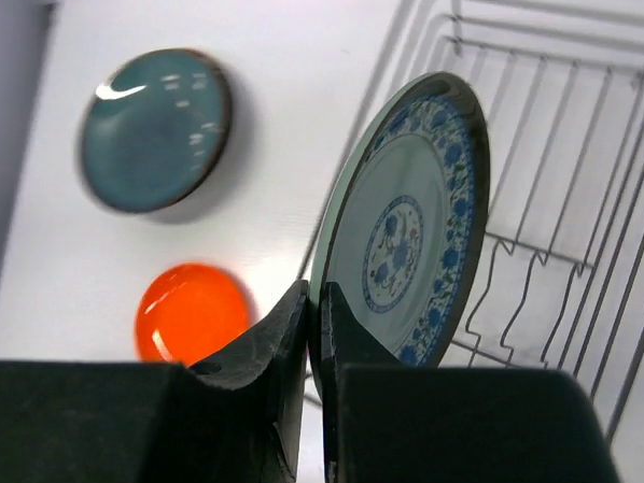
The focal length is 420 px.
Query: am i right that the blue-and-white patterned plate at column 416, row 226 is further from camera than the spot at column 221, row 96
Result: No.
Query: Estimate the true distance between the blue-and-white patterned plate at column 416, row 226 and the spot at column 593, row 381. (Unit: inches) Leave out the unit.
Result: 11.4
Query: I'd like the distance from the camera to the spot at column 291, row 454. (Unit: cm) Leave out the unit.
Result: 8.3
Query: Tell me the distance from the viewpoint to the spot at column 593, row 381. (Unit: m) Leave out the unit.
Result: 0.372
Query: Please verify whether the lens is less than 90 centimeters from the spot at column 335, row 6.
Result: Yes.
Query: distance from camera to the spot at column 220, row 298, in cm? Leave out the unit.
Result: 49.7
